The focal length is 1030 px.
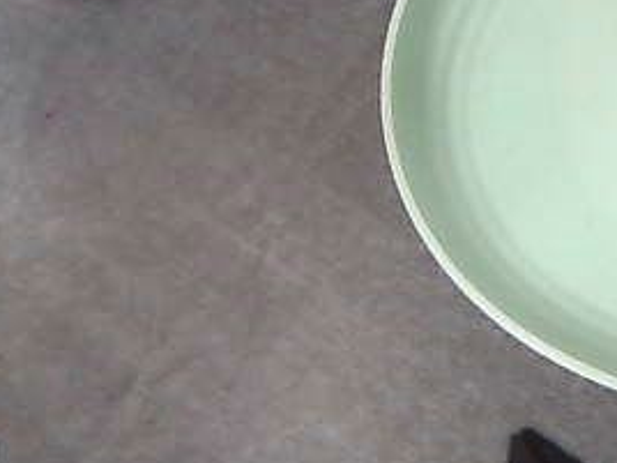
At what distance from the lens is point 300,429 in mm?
317

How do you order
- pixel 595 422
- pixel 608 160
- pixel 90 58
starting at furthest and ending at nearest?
1. pixel 90 58
2. pixel 608 160
3. pixel 595 422

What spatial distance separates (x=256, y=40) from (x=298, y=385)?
0.126m

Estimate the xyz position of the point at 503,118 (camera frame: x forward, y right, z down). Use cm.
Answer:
(32.8, 6.1, -3.5)

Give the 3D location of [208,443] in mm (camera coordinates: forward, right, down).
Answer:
(325, -31, 67)

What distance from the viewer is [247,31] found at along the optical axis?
0.371 meters

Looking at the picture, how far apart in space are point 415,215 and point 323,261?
4.5 cm

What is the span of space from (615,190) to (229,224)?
0.403 ft

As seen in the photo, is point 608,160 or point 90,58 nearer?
point 608,160

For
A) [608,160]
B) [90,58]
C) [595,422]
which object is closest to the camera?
[595,422]

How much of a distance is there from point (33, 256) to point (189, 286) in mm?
65

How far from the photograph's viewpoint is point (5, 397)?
353mm

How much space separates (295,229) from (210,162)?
0.042 meters

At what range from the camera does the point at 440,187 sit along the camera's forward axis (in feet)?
1.027

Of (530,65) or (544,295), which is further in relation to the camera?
(530,65)

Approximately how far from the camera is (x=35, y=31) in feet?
1.326

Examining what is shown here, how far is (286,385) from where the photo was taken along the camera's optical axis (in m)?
0.323

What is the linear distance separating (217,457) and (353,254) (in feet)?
0.251

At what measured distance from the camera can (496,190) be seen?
1.044ft

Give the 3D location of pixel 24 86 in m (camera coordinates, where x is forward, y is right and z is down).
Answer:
(0.396, -0.110, -0.056)

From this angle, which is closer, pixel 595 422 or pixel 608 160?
pixel 595 422

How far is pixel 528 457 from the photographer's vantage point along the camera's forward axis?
11.6cm

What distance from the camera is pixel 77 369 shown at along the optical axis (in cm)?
34.8
